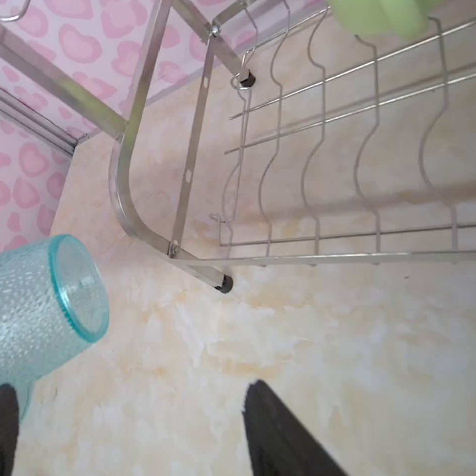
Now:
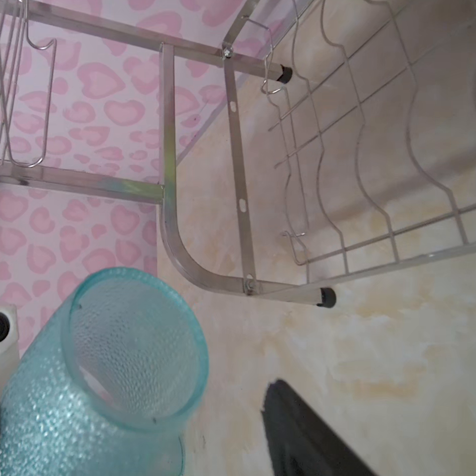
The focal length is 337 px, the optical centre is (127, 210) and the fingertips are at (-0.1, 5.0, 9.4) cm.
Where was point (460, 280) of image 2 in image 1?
[341, 293]
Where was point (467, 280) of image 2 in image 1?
[346, 294]
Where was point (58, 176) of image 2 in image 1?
[23, 51]
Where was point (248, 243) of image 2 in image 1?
[183, 211]
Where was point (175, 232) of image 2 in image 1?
[125, 173]
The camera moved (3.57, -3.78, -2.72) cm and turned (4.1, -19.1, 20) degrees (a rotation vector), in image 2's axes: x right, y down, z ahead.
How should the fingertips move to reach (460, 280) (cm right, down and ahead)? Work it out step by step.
Match in image 1: (341, 293)
Lens distortion: small
With the camera's turn undone = (341, 293) rotated by (-4.1, 19.1, -20) degrees = (586, 220)
Disparity in x = 586 − 460 = 126 px
Pixels from centre = 586 − 127 = 459 px
Depth = (focal length × move right − pixels from centre × move ahead) / disparity = (337 × 3.57 − 459 × (-2.72)) / 126 = (1203.09 − (-1248.48)) / 126 = 2451.57 / 126 = 19.5 cm
Right of the camera ≈ 19.3 cm
Down from the camera ≈ 3.8 cm
From the fingertips = (right, down, depth) − fingertips = (19.3, 3.8, 19.5) − (-0.1, 5.0, 9.4) = (19.4, -1.2, 10.1) cm
Between the fingers? no
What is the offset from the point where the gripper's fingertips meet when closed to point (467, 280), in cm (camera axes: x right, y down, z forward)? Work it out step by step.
Match in image 1: (346, 294)
Lens distortion: small
With the camera's turn undone = (346, 294) rotated by (-4.1, 19.1, -20) degrees = (595, 219)
Disparity in x = 595 − 467 = 128 px
Pixels from centre = 595 − 127 = 468 px
Depth = (focal length × move right − pixels from centre × move ahead) / disparity = (337 × 3.57 − 468 × (-2.72)) / 128 = (1203.09 − (-1272.96)) / 128 = 2476.05 / 128 = 19.3 cm
Right of the camera ≈ 19.6 cm
Down from the camera ≈ 3.7 cm
From the fingertips = (right, down, depth) − fingertips = (19.6, 3.7, 19.3) − (-0.1, 5.0, 9.4) = (19.7, -1.3, 9.9) cm
Between the fingers? no
